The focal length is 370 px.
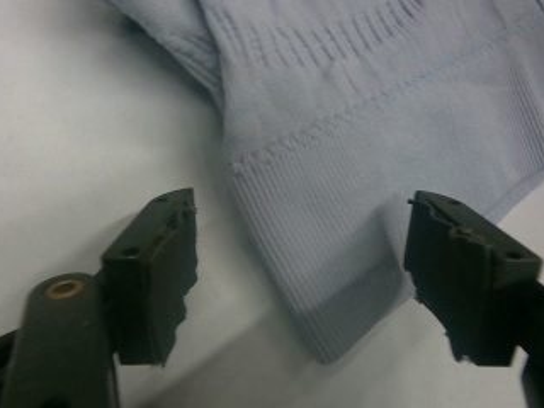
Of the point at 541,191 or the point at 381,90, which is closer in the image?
the point at 381,90

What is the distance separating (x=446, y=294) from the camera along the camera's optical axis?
80 millimetres

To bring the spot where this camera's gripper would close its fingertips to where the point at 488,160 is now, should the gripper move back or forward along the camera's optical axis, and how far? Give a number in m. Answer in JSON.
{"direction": "forward", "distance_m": 0.025}

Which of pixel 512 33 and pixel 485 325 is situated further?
pixel 512 33

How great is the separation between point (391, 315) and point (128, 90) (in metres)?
0.114

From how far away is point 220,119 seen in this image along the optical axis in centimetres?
12.9

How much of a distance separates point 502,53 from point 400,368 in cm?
12.3

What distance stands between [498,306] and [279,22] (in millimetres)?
95

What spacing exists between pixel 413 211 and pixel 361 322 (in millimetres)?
37

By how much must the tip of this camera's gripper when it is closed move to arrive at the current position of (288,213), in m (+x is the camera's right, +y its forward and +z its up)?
(-0.004, -0.010, -0.001)

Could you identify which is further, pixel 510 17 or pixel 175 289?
pixel 510 17

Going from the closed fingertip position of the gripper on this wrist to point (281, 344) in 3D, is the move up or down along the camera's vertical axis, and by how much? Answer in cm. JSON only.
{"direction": "down", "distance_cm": 3.8}

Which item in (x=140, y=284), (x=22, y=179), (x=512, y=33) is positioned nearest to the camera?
(x=140, y=284)

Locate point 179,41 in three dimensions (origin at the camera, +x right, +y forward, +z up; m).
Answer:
(-0.026, 0.104, 0.046)

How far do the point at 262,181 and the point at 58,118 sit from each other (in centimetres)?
6.8

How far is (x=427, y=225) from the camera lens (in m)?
0.087

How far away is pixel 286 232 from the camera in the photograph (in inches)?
4.00

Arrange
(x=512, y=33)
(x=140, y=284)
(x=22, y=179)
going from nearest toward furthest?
(x=140, y=284) < (x=22, y=179) < (x=512, y=33)

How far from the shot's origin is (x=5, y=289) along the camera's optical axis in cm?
9.2

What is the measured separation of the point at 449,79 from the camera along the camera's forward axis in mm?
131

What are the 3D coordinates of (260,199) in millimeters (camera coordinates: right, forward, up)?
(-3, 101, 1)

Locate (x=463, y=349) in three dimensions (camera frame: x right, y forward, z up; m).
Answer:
(0.038, 0.074, -0.029)

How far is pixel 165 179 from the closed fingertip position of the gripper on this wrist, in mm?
43

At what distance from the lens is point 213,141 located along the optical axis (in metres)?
0.125

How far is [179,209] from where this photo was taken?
0.268ft

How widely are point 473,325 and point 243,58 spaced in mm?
86

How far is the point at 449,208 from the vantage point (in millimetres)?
85
